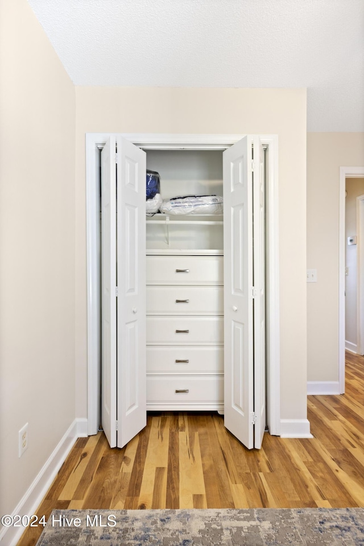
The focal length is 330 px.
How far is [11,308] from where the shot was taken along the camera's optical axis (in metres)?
1.45

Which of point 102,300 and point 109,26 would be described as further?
point 102,300

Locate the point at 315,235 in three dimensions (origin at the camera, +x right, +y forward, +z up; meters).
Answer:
(1.32, 3.30, 0.37)

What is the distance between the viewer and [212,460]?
2.05 metres

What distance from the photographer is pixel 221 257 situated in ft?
8.83

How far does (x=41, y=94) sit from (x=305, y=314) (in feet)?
7.14

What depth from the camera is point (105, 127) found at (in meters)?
2.41

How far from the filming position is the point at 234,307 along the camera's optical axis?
2355mm

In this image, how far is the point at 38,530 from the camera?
1501 millimetres

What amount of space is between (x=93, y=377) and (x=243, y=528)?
52.2 inches

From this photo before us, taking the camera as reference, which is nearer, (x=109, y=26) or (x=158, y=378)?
(x=109, y=26)

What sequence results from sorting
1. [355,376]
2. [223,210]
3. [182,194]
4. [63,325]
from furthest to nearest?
[355,376], [182,194], [223,210], [63,325]

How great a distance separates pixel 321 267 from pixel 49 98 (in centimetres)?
273

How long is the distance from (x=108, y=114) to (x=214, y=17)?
0.98m

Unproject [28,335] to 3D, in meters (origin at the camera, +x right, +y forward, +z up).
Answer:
(-0.74, 1.62, -0.30)

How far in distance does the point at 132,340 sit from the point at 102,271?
21.6 inches

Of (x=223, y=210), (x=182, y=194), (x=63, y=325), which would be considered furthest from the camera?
(x=182, y=194)

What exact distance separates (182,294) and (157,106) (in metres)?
1.42

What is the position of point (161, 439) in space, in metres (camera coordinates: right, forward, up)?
(-0.14, 2.33, -1.16)

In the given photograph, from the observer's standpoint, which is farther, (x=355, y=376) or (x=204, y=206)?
(x=355, y=376)

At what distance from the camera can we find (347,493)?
1760mm

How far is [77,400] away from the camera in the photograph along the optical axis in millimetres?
2383

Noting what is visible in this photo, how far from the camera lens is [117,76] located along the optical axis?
2266mm
